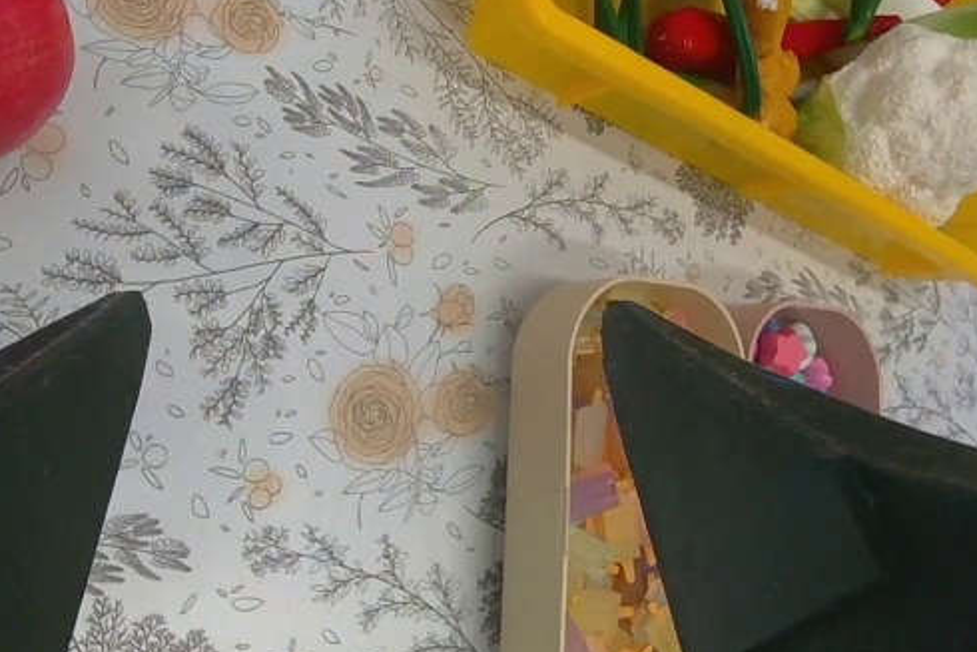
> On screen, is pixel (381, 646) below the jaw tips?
Yes.
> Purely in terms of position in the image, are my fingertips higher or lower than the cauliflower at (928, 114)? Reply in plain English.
The fingertips are lower in the image.
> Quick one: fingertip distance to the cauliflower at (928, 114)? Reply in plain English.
The distance separating the cauliflower at (928, 114) from the fingertips is 35.7 centimetres.
